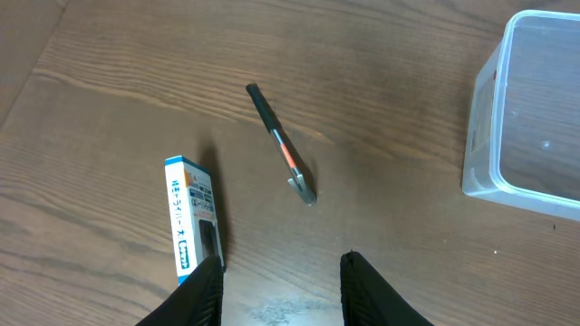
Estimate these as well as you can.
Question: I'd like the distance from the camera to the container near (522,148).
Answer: 349 millimetres

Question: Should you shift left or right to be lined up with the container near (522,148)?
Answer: right

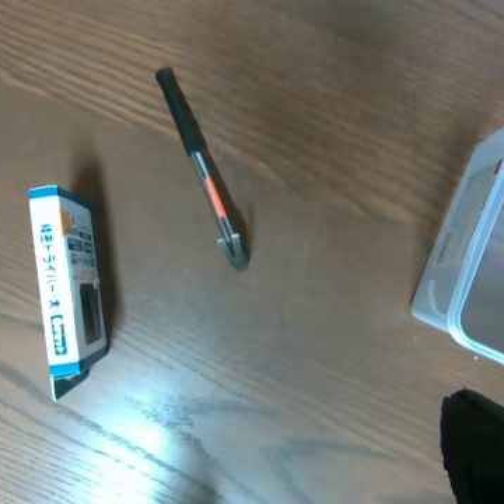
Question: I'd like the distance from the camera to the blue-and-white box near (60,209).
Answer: 319 millimetres

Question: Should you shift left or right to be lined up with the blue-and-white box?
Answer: left

